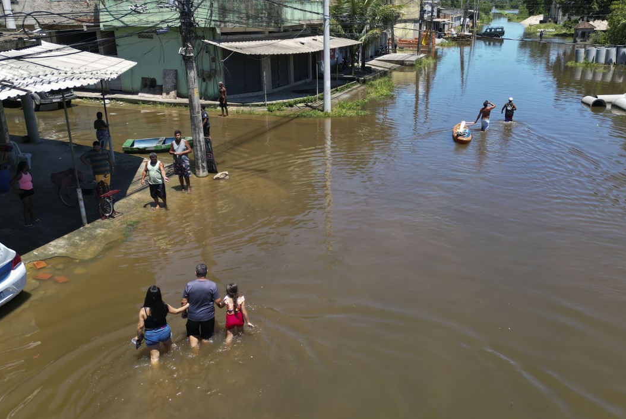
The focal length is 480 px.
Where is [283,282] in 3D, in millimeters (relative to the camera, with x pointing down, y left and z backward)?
(1309, 540, -8707)

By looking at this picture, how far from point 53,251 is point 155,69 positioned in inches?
737

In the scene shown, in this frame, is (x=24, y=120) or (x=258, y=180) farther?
(x=24, y=120)

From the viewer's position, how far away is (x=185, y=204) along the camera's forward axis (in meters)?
12.2

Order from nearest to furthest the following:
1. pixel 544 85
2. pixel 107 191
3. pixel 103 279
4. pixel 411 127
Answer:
pixel 103 279
pixel 107 191
pixel 411 127
pixel 544 85

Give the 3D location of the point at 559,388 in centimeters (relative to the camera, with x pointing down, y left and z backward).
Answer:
(233, -322, -623)

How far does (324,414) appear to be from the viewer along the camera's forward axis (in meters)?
5.80

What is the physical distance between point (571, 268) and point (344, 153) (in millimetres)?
9358

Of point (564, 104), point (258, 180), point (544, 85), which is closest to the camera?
point (258, 180)

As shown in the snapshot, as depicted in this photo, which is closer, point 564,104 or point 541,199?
point 541,199

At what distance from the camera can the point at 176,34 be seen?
965 inches

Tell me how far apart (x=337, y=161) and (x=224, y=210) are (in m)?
5.34

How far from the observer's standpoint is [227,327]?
6.98 m

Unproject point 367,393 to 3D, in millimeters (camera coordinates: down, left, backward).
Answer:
(2339, -695, -6143)

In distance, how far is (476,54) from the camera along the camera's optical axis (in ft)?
188

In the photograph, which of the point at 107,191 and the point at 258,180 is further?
the point at 258,180

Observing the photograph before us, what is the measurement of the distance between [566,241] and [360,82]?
80.6 ft

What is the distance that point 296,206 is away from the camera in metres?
12.2

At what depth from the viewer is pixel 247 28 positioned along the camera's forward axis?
24.8 meters

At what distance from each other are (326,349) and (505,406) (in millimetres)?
2453

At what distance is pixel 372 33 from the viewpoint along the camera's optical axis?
3165 cm

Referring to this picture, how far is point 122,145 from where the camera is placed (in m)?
17.3

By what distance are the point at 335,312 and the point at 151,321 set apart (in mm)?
2917
